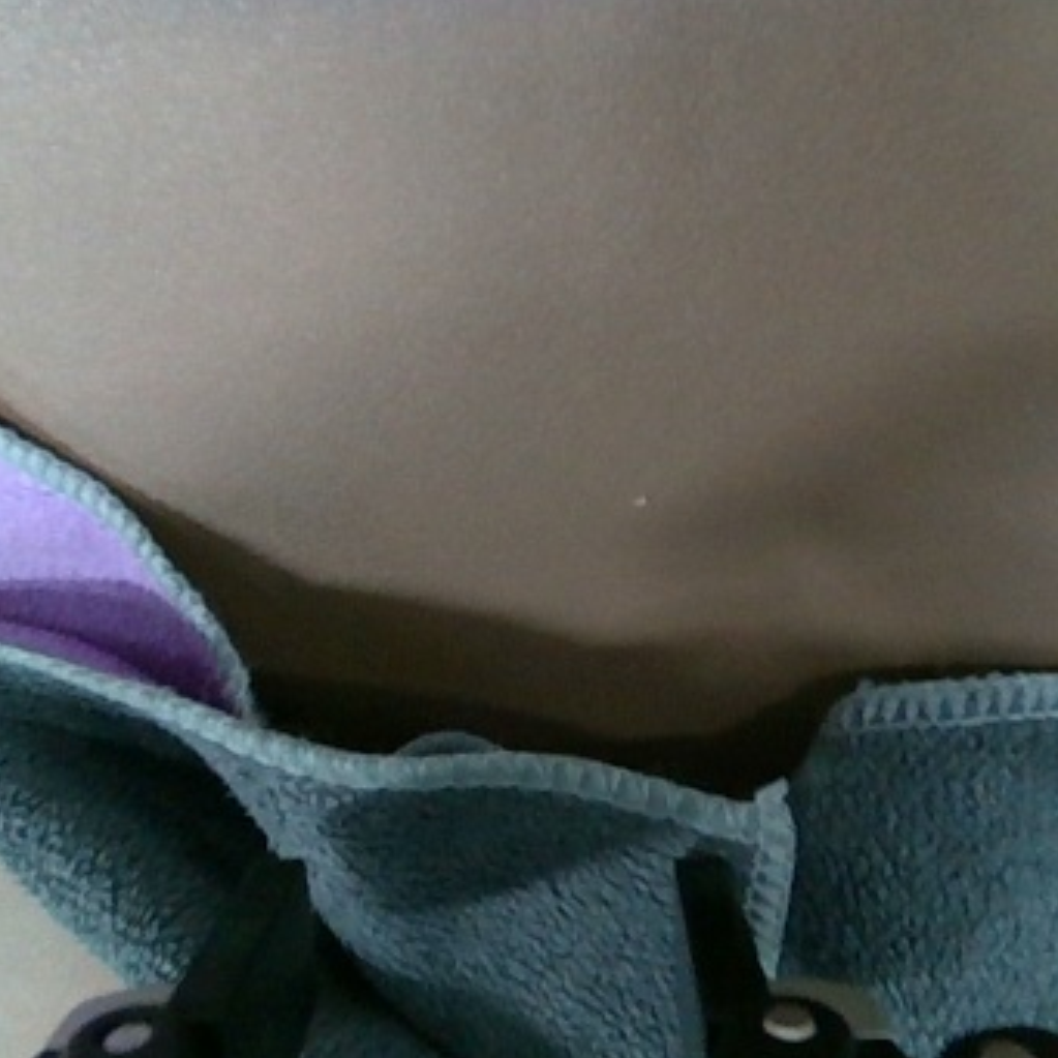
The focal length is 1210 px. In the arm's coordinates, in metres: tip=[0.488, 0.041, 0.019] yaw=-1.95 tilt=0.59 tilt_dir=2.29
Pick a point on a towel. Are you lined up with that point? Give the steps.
Towel: at (504, 919)
Going straight down, the gripper lands at: (502, 887)
Gap right in the image ≈ 0.001 m
Gap up in the image ≈ -0.005 m
Image right, in the arm's axes = (cos(yaw), sin(yaw)) = (cos(-1.95), sin(-1.95)) = (-0.370, -0.929)
Image up, in the arm's axes = (-sin(yaw), cos(yaw)) = (0.929, -0.370)
Move = gap right * image right + gap up * image up = 0.001 * (-0.370, -0.929) + (-0.005) * (0.929, -0.370) = (-0.005, 0.001) m
Goal = tip + move = (0.488, 0.041) + (-0.005, 0.001) = (0.483, 0.042) m
Distance to move = sqrt((-0.005)^2 + 0.001^2) = 0.005 m
Lined up (within 0.02 m)? 0.005 < 0.02, so yes
